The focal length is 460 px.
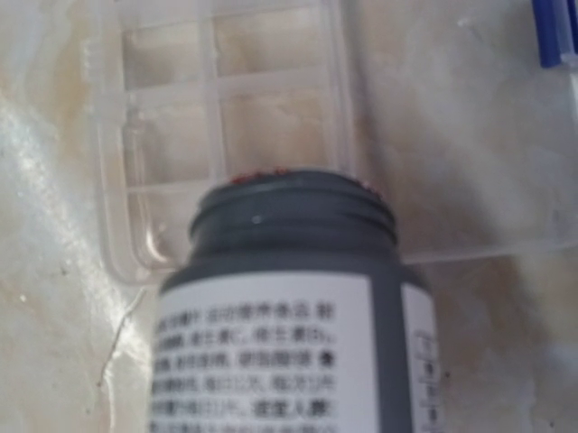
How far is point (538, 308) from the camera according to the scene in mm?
133

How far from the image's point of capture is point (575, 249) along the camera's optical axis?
0.433ft

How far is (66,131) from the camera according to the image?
134 millimetres

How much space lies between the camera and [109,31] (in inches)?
5.20

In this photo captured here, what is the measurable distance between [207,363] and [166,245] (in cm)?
7.9

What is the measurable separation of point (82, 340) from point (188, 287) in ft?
0.30

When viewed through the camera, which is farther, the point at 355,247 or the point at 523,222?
the point at 523,222

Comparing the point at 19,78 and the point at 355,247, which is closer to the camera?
the point at 355,247

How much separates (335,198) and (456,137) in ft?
0.24

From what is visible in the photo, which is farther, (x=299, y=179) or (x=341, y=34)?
(x=341, y=34)

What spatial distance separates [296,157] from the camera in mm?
132

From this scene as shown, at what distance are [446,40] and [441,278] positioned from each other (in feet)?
0.24

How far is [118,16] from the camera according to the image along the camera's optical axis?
0.432ft

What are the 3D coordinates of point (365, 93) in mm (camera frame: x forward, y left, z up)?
(131, -24, 36)

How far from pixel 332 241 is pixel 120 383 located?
0.10m

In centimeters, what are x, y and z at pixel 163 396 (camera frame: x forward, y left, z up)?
(6.4, 1.8, -2.7)

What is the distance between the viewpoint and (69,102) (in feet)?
0.44

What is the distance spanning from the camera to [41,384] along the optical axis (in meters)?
0.14

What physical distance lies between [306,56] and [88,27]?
0.07 m

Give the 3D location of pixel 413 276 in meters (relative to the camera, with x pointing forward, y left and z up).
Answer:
(0.071, -0.020, -0.009)

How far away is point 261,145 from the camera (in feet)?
0.43
